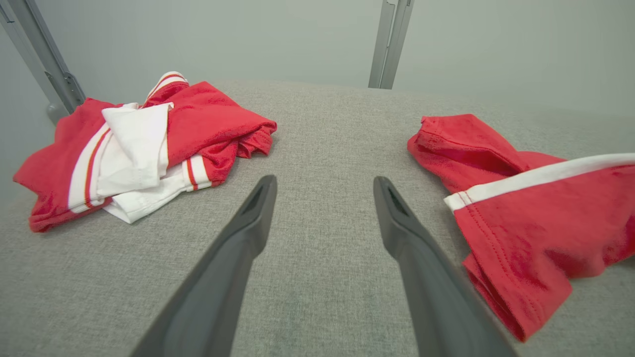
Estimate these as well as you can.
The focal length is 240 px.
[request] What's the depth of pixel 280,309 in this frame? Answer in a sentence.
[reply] The distance between the lens and pixel 280,309 is 147 millimetres.
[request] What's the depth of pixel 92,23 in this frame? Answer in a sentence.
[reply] The distance between the lens and pixel 92,23 is 646 millimetres.
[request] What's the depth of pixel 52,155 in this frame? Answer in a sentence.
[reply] The distance between the lens and pixel 52,155 is 189 millimetres.
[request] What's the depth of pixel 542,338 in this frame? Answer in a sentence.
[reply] The distance between the lens and pixel 542,338 is 139 millimetres.
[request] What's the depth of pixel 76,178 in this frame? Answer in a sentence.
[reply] The distance between the lens and pixel 76,178 is 183 millimetres.
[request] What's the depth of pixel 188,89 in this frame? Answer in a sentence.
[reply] The distance between the lens and pixel 188,89 is 274 millimetres.
